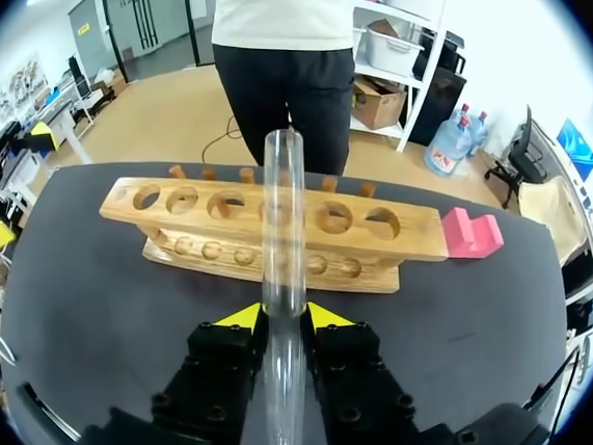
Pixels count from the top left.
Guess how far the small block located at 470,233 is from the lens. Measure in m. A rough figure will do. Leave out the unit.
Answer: 0.17
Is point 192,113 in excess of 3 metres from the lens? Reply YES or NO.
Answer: NO
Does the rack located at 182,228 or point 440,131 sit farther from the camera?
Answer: point 440,131
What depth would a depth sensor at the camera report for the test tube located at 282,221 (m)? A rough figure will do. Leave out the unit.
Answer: 0.10
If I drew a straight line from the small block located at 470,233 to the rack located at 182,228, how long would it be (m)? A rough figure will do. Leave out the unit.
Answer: 0.25
